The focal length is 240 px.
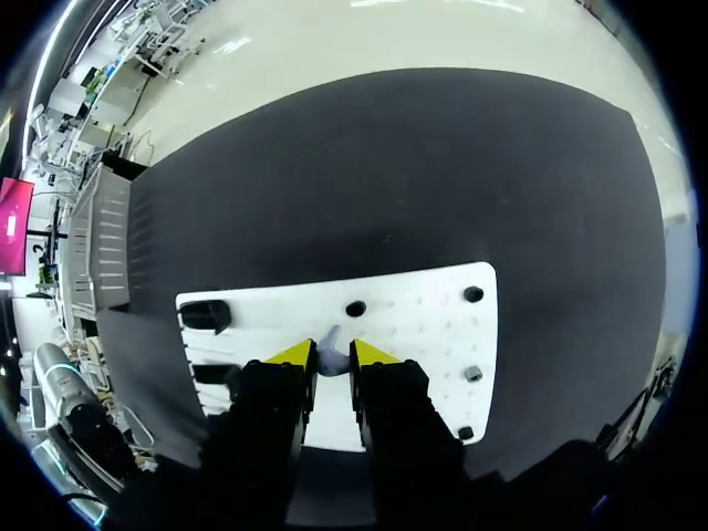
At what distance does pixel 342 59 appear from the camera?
17.6cm

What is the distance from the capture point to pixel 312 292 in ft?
0.556

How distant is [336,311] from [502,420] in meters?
0.183

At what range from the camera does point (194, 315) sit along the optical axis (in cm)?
17.1

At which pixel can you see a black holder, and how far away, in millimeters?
(207, 315), 169 millimeters

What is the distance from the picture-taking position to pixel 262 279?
0.187 meters

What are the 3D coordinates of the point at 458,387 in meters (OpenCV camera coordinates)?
(0.088, 0.097, 0.140)

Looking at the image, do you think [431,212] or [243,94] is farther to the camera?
[243,94]

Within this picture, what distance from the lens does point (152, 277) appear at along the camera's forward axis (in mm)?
237

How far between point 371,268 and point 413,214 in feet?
0.160

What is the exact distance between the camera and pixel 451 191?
15.1cm

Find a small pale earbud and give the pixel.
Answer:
(330, 340)

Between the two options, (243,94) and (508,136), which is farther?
(243,94)

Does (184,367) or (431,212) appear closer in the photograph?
(431,212)

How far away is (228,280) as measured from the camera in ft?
0.647

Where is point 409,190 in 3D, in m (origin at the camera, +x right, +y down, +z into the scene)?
(0.049, -0.049, 0.159)

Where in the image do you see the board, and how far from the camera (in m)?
[426,315], 0.149 m

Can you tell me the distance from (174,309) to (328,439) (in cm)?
22.0

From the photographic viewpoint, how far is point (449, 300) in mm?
144

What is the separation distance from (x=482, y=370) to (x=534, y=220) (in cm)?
12.0
